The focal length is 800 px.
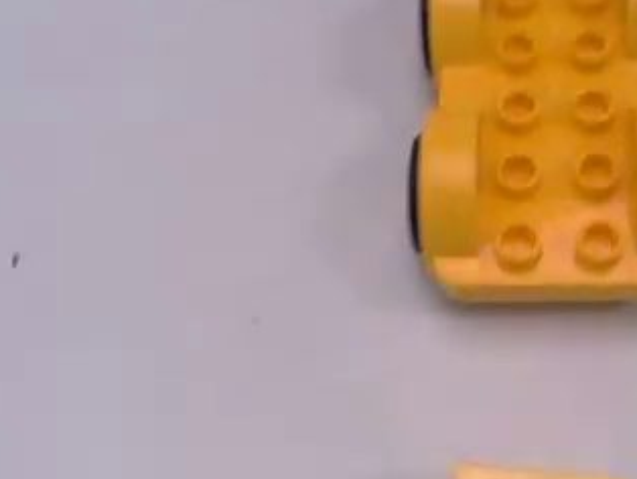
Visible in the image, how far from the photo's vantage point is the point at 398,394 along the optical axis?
0.17 meters

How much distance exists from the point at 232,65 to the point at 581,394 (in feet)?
0.41

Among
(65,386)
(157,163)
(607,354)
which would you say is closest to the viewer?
(607,354)

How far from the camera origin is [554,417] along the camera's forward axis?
0.16 meters

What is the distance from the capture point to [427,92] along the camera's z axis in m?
0.20

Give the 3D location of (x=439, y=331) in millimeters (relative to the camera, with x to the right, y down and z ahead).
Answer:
(27, 20, 174)

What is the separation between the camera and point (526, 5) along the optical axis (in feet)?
0.57

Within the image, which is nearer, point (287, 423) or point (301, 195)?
point (287, 423)

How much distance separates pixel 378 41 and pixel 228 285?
0.08 metres

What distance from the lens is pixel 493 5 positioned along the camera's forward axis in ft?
0.59

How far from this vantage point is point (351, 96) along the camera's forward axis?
0.21 meters

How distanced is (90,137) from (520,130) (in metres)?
0.11

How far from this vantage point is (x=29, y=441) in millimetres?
186

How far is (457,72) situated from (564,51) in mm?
24

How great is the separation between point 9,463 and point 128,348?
35 millimetres

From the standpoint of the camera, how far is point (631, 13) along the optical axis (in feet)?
0.54

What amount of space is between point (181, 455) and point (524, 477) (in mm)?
76

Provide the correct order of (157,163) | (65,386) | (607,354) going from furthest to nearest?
(157,163) → (65,386) → (607,354)

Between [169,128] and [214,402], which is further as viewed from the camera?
[169,128]

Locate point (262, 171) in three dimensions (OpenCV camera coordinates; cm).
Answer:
(-1.3, -1.7, 20.3)

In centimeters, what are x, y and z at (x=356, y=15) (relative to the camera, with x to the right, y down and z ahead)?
(1.1, -6.0, 21.9)

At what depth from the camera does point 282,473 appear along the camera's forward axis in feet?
0.55

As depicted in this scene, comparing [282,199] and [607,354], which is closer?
[607,354]
